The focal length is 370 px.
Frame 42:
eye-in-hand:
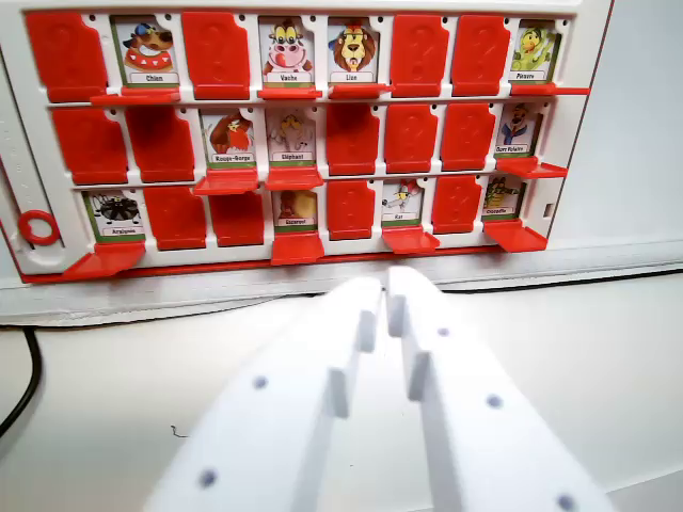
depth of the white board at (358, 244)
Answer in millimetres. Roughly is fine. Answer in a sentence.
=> The range from the camera to the white board at (358, 244) is 224 mm.
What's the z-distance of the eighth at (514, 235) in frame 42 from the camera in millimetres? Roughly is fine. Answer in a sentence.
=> The eighth at (514, 235) in frame 42 has a depth from the camera of 223 mm.
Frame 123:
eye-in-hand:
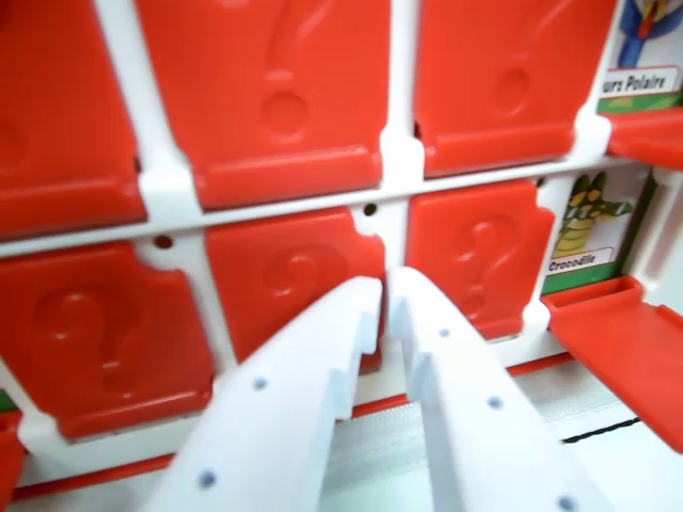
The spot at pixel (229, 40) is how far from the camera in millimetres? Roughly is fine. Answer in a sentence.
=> The distance between the lens and the spot at pixel (229, 40) is 42 mm.
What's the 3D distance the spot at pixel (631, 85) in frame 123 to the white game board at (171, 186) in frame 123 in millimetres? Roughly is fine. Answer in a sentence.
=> The estimated distance from the white game board at (171, 186) in frame 123 to the spot at pixel (631, 85) in frame 123 is 79 mm.
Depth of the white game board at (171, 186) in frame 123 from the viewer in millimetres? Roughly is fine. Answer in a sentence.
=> The white game board at (171, 186) in frame 123 is at a depth of 48 mm.
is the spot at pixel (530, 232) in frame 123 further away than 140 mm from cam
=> nope
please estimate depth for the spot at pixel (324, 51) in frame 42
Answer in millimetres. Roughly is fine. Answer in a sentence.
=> Looking through the camera, the spot at pixel (324, 51) in frame 42 is about 179 mm away.
